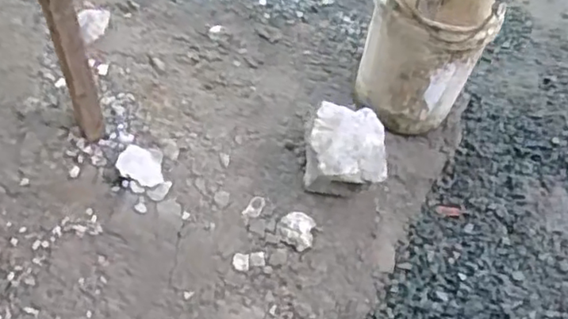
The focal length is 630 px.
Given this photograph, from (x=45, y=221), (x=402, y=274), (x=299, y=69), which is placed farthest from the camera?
(x=299, y=69)

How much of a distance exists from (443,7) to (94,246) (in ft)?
3.236

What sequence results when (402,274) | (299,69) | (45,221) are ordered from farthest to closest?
1. (299,69)
2. (402,274)
3. (45,221)

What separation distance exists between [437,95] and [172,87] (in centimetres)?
62.6

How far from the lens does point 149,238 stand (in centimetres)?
132.1

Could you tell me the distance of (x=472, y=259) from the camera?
1452 mm

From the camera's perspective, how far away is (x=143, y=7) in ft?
5.507

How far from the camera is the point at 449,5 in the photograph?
152.0 cm

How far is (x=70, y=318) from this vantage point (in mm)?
1268

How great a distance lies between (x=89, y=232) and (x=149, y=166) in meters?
0.184

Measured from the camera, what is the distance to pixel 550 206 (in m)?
1.501

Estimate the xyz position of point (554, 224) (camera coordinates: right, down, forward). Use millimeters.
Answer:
(650, 157, 1483)

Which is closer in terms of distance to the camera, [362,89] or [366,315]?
[366,315]

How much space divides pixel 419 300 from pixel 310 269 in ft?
0.852

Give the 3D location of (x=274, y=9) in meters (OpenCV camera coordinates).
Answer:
(-0.026, -0.424, 1.776)

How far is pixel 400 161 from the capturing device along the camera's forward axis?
1.599 meters

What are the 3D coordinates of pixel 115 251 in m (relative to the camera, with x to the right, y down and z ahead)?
(-0.348, 0.191, 1.310)

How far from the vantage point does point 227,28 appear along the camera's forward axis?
5.593 ft

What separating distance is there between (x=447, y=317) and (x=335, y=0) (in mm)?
968

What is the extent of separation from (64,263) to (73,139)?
0.876 feet

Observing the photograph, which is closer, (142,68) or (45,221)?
(45,221)

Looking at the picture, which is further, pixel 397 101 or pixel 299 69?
pixel 299 69

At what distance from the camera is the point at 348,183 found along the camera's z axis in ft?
4.577
